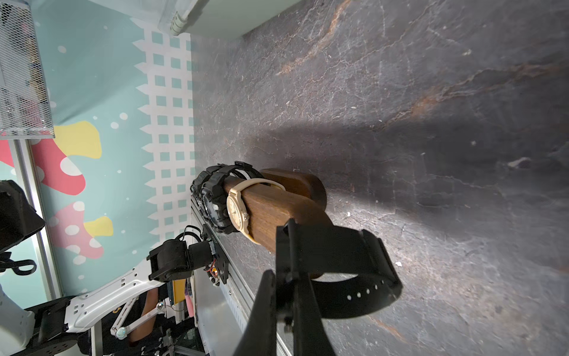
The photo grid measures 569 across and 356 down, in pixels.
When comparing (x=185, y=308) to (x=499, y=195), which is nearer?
(x=499, y=195)

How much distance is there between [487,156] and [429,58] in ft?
0.222

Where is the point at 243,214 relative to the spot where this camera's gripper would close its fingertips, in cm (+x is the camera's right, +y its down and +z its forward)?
(-3.3, -1.7, 8.0)

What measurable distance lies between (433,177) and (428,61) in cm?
7.3

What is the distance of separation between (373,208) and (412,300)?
0.227 ft

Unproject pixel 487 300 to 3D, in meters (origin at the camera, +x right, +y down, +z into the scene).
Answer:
(0.124, 0.071, 0.119)

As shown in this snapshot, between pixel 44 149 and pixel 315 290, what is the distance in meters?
0.826

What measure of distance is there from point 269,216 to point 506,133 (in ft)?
0.478

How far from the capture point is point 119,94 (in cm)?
62.5

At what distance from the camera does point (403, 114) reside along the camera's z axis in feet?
0.487

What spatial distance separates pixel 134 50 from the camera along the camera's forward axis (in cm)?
62.2

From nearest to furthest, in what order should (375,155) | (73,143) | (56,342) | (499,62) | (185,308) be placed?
1. (499,62)
2. (375,155)
3. (56,342)
4. (73,143)
5. (185,308)

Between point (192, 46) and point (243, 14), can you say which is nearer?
point (243, 14)

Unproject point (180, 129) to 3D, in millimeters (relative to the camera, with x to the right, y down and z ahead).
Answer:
(-370, -150, 746)

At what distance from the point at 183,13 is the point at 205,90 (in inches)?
14.07

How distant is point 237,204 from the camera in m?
0.178

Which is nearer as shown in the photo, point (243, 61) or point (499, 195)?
point (499, 195)

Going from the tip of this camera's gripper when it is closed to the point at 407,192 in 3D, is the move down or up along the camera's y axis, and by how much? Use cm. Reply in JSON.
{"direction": "up", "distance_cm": 3.6}

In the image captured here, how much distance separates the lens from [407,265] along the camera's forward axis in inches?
6.08

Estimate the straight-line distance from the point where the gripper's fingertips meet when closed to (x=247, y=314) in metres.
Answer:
0.411

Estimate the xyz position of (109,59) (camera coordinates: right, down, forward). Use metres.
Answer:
(-0.509, -0.314, 0.594)

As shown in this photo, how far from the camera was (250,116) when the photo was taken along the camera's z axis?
34.3 centimetres

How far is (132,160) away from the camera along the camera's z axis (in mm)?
680

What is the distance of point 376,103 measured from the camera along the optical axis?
16.4 cm

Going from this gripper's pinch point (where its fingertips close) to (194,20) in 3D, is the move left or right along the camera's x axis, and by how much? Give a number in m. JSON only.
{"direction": "left", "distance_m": 0.101}

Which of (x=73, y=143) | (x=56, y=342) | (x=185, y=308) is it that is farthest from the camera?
(x=185, y=308)

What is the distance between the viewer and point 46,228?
1.936ft
